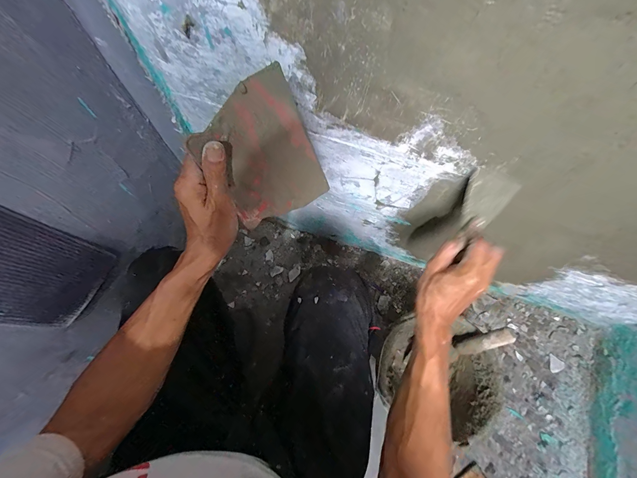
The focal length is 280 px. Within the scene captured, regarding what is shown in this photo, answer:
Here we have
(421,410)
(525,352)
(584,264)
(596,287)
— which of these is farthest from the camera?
(525,352)

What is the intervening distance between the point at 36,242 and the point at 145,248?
0.181m

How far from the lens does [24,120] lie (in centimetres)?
34.2

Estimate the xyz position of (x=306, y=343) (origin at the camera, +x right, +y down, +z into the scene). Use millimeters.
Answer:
(-19, 162, 431)

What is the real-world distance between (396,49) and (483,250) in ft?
0.883

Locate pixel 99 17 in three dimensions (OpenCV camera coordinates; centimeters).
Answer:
(-30.1, -30.5, 38.3)

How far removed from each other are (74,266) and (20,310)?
0.287 feet

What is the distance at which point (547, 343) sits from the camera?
798 mm

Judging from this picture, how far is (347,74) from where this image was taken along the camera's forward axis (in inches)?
13.30

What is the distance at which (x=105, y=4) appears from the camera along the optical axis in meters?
0.340

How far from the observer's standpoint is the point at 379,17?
27.2 centimetres

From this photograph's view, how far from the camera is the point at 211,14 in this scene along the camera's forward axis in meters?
0.324

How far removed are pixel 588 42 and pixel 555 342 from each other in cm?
85.3

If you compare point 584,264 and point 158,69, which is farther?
point 584,264

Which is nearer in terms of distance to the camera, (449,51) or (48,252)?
(449,51)

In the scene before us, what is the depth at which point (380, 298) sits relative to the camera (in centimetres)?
82.6

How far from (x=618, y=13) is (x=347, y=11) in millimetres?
219

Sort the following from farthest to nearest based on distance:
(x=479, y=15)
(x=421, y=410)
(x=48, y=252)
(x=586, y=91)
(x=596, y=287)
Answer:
(x=596, y=287), (x=48, y=252), (x=421, y=410), (x=586, y=91), (x=479, y=15)

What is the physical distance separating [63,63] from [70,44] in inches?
1.39

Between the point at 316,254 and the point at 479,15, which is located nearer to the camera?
the point at 479,15

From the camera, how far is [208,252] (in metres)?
0.338

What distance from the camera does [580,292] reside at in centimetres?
65.3

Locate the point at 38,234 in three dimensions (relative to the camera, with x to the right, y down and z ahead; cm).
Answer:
(-40.1, -0.6, 40.0)
